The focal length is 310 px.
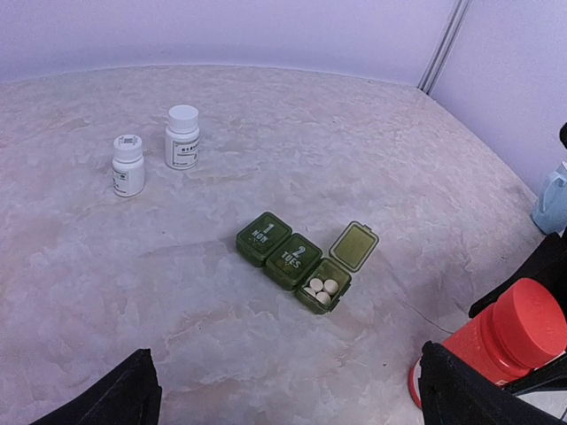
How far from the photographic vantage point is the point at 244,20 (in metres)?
0.512

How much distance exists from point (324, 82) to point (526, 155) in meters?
0.497

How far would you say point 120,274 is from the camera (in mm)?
208

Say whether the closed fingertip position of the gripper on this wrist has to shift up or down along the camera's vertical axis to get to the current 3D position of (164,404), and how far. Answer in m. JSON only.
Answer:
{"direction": "down", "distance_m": 0.065}

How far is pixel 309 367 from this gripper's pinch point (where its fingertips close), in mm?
116

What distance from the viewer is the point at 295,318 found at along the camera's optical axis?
0.720ft

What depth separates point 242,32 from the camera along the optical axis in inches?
20.87

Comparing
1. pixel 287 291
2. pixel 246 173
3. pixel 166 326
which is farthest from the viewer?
pixel 246 173

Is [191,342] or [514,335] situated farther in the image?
[191,342]

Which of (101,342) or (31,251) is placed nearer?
(101,342)

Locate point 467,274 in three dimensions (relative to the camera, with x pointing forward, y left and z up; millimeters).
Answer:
(292, -196, -66)

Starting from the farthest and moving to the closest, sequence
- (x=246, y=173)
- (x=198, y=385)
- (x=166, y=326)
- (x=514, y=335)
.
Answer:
(x=246, y=173) → (x=166, y=326) → (x=198, y=385) → (x=514, y=335)

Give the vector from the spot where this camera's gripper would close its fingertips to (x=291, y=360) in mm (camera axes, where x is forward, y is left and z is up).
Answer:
(102, -3, -49)

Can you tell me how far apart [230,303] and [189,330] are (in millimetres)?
37

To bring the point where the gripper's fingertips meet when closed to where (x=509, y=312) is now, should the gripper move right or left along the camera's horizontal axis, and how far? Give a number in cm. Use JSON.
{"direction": "right", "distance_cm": 11.5}

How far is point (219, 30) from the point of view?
1.671 ft

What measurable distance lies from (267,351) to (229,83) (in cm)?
41.7

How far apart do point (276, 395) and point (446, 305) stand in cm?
17.8

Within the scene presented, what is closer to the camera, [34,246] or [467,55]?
[34,246]

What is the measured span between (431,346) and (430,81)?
88.3 centimetres

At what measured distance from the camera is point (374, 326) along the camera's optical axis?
22.8 cm

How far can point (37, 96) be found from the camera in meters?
0.346

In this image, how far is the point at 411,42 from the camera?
675 millimetres

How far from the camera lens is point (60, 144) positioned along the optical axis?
288 millimetres

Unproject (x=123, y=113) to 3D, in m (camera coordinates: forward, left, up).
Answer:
(0.353, 0.207, 0.128)

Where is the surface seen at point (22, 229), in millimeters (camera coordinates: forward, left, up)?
(205, 227, -15)

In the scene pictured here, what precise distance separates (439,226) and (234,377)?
284 mm
